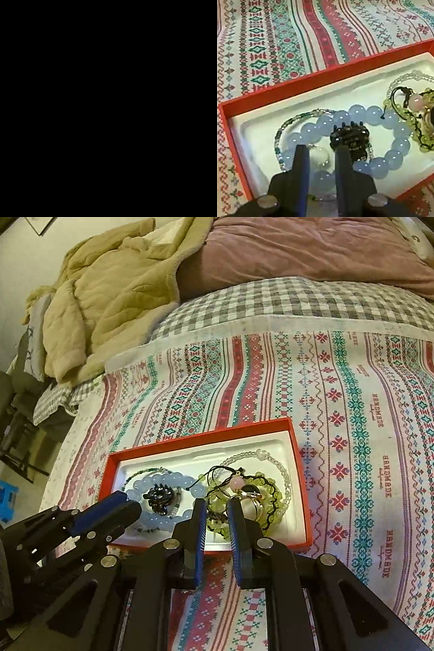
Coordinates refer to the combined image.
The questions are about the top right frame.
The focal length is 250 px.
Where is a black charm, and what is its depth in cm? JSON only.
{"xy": [350, 135], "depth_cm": 14.3}
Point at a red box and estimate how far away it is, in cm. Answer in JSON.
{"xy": [332, 75], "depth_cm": 16.9}
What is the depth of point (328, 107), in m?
0.17
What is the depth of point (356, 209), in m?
0.08
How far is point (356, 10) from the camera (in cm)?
31.9
